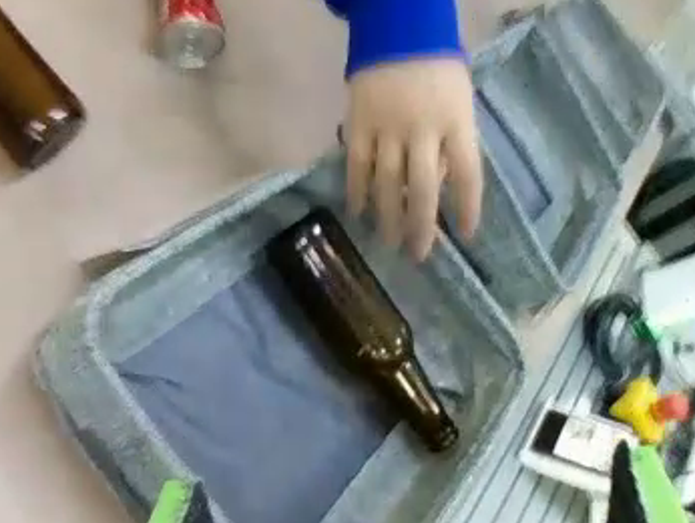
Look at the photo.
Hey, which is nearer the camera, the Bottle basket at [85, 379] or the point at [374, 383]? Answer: the Bottle basket at [85, 379]
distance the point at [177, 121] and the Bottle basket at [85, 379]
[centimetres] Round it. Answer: 25 centimeters
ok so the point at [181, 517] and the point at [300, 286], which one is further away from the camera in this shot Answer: the point at [300, 286]
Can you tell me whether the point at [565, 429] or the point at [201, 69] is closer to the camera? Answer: the point at [201, 69]
